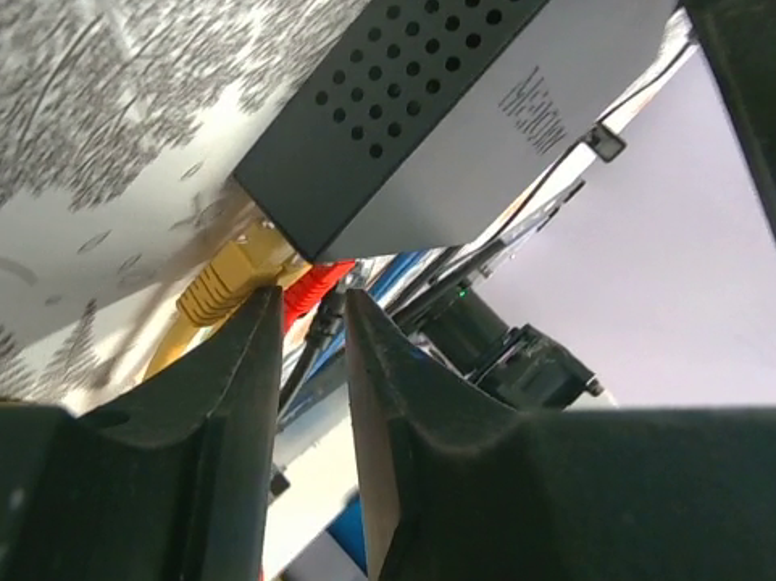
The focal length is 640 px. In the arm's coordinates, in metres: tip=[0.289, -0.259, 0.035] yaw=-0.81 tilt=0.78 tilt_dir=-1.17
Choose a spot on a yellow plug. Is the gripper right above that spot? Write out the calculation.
Yellow plug: pixel (225, 281)
Spot straight below the gripper: (287, 275)
Error right in the image ≈ -0.014 m
Error up in the image ≈ 0.010 m
Image right, in the arm's axes = (cos(yaw), sin(yaw)) = (cos(-0.81), sin(-0.81)) = (0.689, -0.724)
Image up, in the arm's axes = (-sin(yaw), cos(yaw)) = (0.724, 0.689)
Move = error right * image right + error up * image up = -0.014 * (0.689, -0.724) + 0.010 * (0.724, 0.689) = (-0.002, 0.017) m
Goal = tip + move = (0.289, -0.259) + (-0.002, 0.017) = (0.287, -0.242) m
Length of the move = sqrt((-0.002)^2 + 0.017^2) = 0.017 m
Lined up (within 0.02 m)? 0.017 < 0.02, so yes
